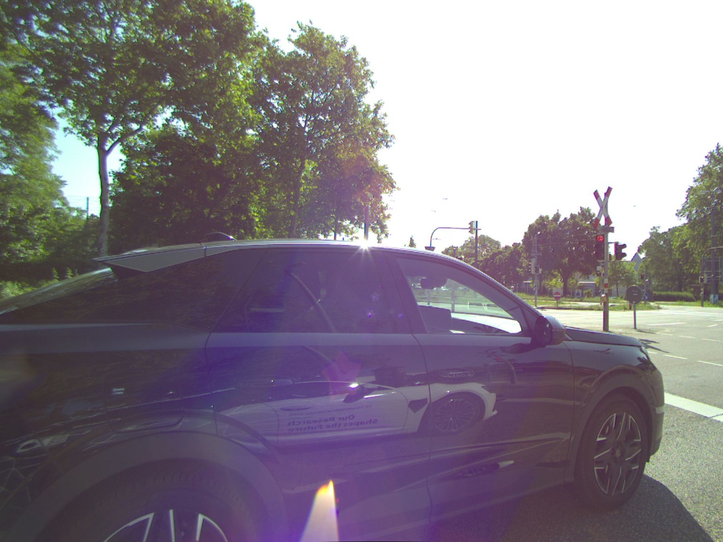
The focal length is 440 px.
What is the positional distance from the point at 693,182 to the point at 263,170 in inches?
2146

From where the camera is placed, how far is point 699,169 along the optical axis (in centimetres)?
4931

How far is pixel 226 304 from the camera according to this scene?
188 centimetres

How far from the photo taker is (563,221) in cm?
6213

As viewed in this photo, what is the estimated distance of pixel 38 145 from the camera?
20.1 m

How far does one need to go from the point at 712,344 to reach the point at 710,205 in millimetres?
56128

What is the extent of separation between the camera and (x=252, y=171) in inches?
963

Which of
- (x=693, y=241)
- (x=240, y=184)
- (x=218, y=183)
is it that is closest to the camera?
(x=240, y=184)

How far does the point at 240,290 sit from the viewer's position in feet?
6.39

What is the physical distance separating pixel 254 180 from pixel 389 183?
351 inches

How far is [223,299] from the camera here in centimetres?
179

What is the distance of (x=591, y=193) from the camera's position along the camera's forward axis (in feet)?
47.3

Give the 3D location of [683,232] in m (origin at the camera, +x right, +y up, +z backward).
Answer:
(39.00, 4.49, -52.53)

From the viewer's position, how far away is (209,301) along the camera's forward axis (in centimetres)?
185

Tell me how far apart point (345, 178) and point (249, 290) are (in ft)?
64.1

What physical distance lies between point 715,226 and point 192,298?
61.6 metres

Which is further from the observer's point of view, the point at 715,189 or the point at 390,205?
the point at 715,189

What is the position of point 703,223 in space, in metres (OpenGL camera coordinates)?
(42.57, 5.68, -53.86)

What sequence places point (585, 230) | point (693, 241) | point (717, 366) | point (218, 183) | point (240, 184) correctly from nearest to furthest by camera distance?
point (717, 366) → point (240, 184) → point (218, 183) → point (693, 241) → point (585, 230)

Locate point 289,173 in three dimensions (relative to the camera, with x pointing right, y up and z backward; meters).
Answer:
(-3.17, 4.13, -19.71)

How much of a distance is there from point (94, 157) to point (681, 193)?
61.4 m

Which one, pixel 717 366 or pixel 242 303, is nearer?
pixel 242 303

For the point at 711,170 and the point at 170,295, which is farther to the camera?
the point at 711,170
